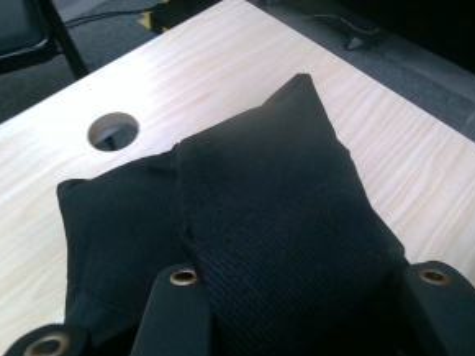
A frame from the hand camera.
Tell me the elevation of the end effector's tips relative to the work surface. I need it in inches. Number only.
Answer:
7.0
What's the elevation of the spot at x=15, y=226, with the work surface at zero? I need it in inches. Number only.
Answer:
0.0
